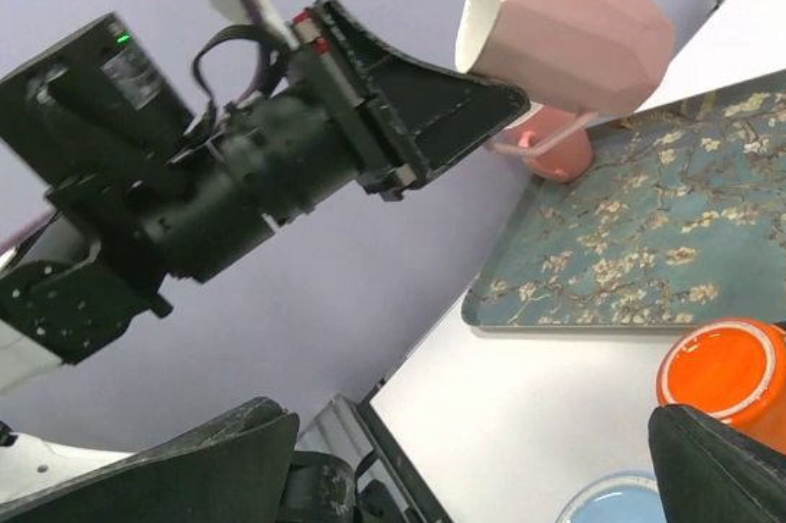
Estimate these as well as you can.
Does the left side of the frame lie nearer to the pink faceted mug at column 580, row 48 than the right side does? No
Which side edge of the image does the orange mug at column 733, row 372 manage to be nearer to than the pink faceted mug at column 580, row 48, left or right? Right
Quick one, camera's view: which side of the orange mug at column 733, row 372 is closer to the gripper, right or left? Left
